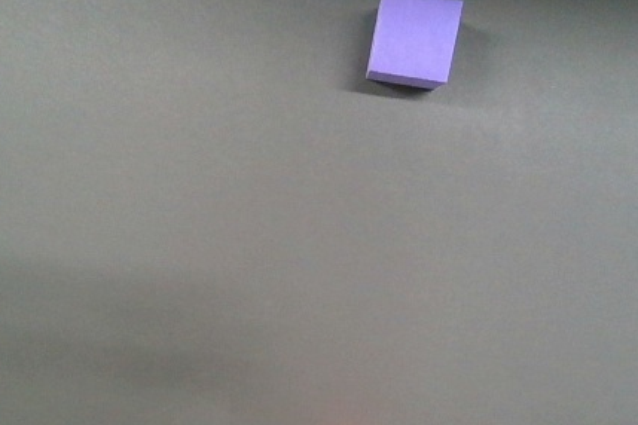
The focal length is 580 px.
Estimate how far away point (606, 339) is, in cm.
54.4
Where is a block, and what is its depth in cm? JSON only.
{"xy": [417, 26], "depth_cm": 44.0}
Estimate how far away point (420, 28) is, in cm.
44.0
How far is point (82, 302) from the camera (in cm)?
57.5
